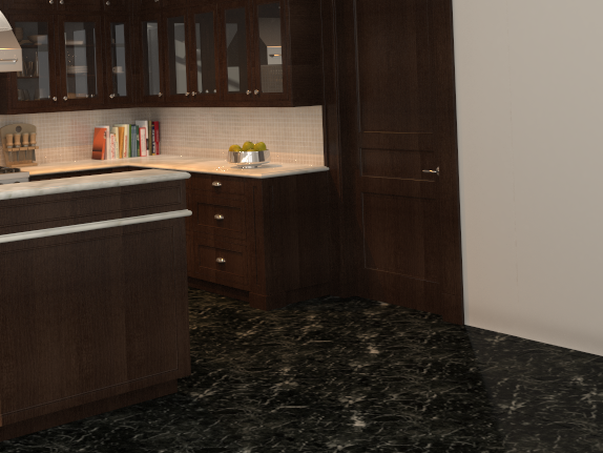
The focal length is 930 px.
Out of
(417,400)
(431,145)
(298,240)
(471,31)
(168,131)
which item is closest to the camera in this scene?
(417,400)

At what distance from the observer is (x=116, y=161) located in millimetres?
7572

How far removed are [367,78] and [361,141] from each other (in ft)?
1.43

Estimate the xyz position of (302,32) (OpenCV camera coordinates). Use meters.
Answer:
(0.01, -1.34, 6.34)

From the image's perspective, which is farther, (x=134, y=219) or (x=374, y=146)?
(x=374, y=146)

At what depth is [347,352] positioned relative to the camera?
5368 mm

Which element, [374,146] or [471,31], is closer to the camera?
[471,31]

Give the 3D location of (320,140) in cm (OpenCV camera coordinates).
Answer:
(14, -61, 662)

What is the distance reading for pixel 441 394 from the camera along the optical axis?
4.67 meters

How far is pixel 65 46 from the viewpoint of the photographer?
7279mm

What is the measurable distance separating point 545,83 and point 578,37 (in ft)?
1.05

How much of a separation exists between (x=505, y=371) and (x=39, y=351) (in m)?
2.36

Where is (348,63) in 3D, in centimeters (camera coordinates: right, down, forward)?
(33, -113, 642)

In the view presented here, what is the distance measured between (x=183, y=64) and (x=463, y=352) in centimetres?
327

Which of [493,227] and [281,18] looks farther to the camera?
[281,18]

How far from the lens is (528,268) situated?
5.50 meters

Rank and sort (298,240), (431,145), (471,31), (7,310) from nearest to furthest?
(7,310), (471,31), (431,145), (298,240)

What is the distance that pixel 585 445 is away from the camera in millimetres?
4063

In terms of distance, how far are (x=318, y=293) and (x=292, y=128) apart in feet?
3.93

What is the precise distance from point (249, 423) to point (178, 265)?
31.9 inches

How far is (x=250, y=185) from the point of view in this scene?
629 centimetres

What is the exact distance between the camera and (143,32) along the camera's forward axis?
25.0 feet

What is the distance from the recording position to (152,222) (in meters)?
4.45
